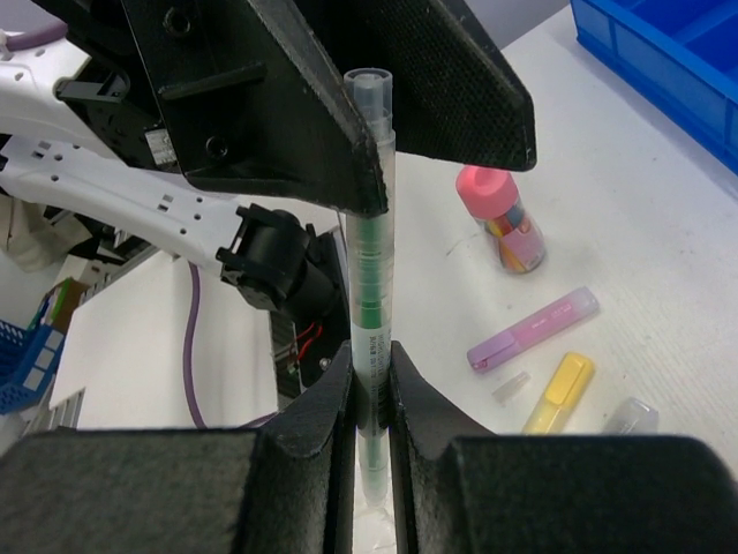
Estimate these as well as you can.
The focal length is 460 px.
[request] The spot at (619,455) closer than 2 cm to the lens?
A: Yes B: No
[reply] B
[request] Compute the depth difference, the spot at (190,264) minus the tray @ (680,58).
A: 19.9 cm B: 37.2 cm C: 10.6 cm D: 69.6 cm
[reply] B
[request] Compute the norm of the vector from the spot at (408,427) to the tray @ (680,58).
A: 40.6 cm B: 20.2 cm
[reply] A
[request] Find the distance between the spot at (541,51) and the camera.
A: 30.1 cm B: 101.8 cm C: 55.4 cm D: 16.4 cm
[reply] C
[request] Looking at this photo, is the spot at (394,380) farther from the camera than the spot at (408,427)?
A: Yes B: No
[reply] A
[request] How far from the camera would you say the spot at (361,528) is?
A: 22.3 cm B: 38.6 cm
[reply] B
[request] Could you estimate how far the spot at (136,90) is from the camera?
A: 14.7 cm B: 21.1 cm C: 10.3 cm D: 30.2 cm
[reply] B
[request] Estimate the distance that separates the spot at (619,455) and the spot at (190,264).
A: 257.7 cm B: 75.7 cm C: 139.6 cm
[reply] B
